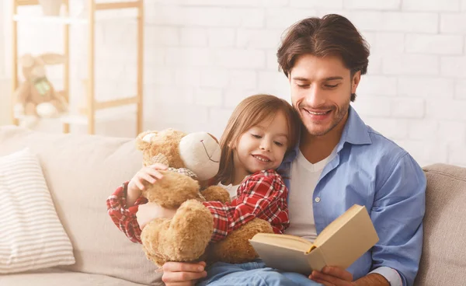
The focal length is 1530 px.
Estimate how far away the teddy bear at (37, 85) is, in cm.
447.1
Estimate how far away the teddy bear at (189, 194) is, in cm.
308.4
